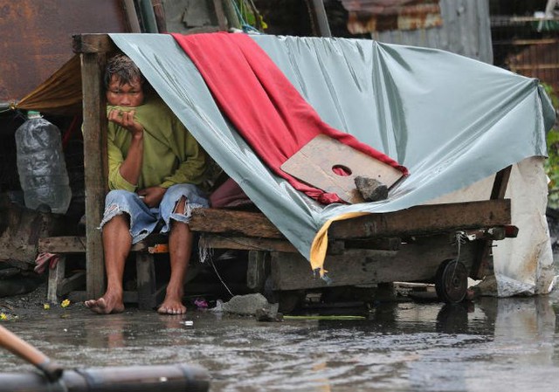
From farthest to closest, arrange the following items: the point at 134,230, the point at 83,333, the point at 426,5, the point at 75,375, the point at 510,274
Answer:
the point at 426,5 → the point at 510,274 → the point at 134,230 → the point at 83,333 → the point at 75,375

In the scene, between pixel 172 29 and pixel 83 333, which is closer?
pixel 83 333

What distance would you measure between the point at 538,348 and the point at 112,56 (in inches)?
175

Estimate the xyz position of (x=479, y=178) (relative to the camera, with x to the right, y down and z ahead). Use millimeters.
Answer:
(1296, -113, 14578)

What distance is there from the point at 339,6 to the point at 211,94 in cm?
1354

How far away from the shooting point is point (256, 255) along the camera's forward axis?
1364 cm

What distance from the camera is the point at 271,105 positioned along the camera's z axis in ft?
48.1

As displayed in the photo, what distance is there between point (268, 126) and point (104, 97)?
1.08 metres

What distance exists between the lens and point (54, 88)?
1541cm

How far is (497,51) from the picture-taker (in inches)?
1179

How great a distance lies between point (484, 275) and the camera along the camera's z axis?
16609 millimetres

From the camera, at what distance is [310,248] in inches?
503

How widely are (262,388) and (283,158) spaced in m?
5.55

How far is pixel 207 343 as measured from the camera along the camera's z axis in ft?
36.6

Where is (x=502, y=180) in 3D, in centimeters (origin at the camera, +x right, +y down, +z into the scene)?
(158, -11, 1597)

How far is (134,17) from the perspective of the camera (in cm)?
1762

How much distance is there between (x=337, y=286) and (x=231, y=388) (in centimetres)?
650

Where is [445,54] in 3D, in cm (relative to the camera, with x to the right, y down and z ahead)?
(127, -108, 1714)

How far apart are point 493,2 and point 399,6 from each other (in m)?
2.65

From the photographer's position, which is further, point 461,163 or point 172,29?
point 172,29

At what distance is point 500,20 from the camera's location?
29.7m

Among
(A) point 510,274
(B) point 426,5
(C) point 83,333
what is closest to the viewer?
(C) point 83,333
